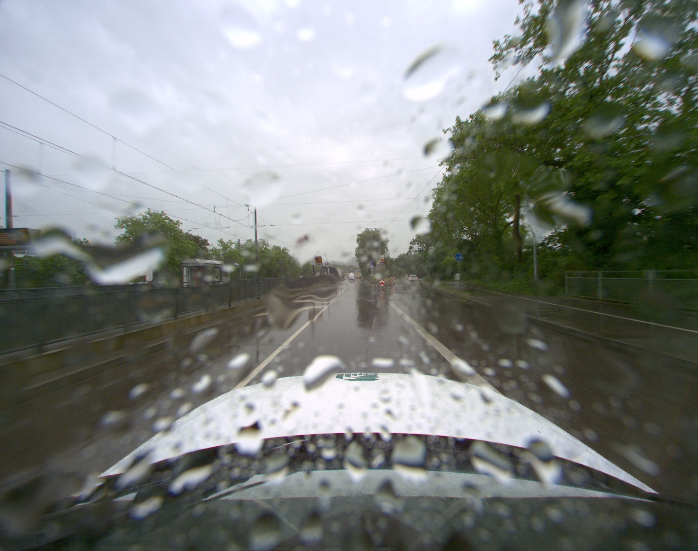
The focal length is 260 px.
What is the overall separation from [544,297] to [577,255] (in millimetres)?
2566

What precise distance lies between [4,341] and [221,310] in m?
5.33

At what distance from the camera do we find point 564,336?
21.2 ft

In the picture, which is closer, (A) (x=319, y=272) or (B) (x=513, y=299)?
(B) (x=513, y=299)

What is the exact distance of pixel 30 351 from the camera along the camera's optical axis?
154 inches

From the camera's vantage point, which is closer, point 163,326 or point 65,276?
point 163,326

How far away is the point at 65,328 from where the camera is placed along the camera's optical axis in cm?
429

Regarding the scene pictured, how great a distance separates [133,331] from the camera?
5410 millimetres

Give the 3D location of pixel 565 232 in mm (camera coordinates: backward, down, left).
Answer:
(-12910, -2014, -10472)

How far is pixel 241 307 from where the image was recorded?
10370 millimetres

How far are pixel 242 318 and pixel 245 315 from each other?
48 cm

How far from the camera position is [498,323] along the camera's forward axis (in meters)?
8.20

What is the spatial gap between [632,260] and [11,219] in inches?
1744

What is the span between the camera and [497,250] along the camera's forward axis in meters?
24.1

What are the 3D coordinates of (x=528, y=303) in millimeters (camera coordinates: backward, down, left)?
(-11369, 1274, -7612)

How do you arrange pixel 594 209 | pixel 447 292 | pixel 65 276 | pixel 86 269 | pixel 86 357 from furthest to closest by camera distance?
pixel 86 269 → pixel 65 276 → pixel 447 292 → pixel 594 209 → pixel 86 357

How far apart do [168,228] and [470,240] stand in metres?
43.3

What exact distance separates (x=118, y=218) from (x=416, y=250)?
54.2 m

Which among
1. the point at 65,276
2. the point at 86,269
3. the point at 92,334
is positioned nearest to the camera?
the point at 92,334

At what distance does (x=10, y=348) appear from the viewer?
3555 millimetres

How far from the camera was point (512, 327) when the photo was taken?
24.7 ft

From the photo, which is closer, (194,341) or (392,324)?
(194,341)

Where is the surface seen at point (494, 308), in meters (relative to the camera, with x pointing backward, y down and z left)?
(-11.34, 1.49, -6.12)
